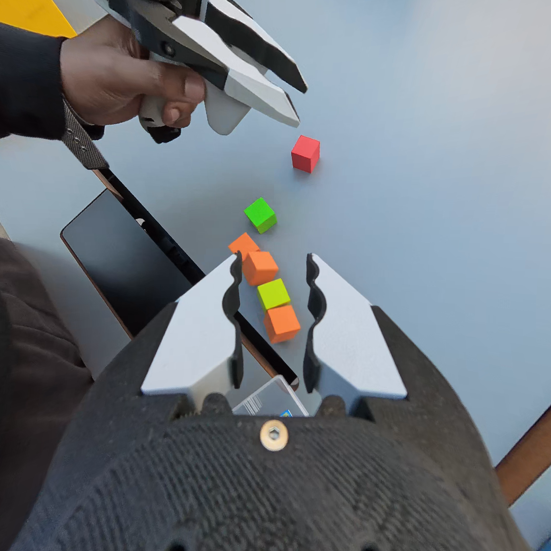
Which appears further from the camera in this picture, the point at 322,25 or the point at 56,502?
the point at 322,25

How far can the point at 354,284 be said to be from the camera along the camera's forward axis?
0.247 metres

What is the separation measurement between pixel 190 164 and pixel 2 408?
306 mm

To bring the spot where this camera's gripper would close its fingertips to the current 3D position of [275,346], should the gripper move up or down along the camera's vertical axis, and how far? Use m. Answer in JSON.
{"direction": "down", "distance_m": 0.090}

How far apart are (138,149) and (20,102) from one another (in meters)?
0.177

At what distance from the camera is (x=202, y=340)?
76 mm

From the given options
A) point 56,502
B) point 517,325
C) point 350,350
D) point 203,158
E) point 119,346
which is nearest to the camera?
point 56,502

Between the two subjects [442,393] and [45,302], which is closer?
[442,393]

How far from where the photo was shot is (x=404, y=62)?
29.8cm

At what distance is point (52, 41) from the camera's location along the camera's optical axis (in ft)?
0.549

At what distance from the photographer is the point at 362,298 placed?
3.78 inches

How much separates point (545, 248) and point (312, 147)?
0.252 m

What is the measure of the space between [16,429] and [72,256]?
8.75 inches

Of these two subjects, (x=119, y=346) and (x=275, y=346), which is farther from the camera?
(x=119, y=346)

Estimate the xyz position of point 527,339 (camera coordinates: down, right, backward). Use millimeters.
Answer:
(58, 227, -209)

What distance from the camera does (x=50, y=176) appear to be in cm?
36.2

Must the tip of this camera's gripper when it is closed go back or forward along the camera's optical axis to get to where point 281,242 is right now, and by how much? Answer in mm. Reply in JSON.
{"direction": "forward", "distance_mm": 119}

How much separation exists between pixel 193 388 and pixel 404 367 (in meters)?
0.061

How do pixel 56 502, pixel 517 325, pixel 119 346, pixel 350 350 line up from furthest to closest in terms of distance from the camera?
pixel 119 346, pixel 517 325, pixel 350 350, pixel 56 502

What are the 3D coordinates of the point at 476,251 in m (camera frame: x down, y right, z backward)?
(-0.024, 0.203, -0.233)

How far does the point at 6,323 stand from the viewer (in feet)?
0.664

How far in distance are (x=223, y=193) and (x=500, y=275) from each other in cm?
31.5

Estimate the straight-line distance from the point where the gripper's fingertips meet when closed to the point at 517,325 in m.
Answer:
0.238

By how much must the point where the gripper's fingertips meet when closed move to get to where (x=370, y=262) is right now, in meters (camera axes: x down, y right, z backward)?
(0.001, 0.102, -0.096)

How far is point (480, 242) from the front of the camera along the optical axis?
23.5 centimetres

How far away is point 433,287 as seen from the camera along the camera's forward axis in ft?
0.763

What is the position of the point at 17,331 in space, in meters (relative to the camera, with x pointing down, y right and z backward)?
(0.052, -0.236, -0.212)
